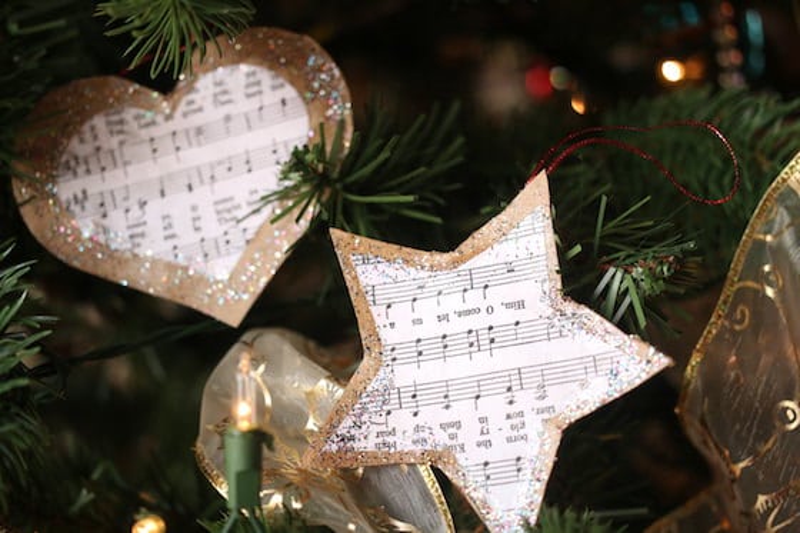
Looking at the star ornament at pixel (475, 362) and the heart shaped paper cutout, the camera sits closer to the star ornament.
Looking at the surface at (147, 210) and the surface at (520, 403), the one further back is the surface at (147, 210).
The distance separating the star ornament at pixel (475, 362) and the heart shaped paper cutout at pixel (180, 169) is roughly 10.8 cm.
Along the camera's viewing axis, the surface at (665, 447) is 41.5 cm out.
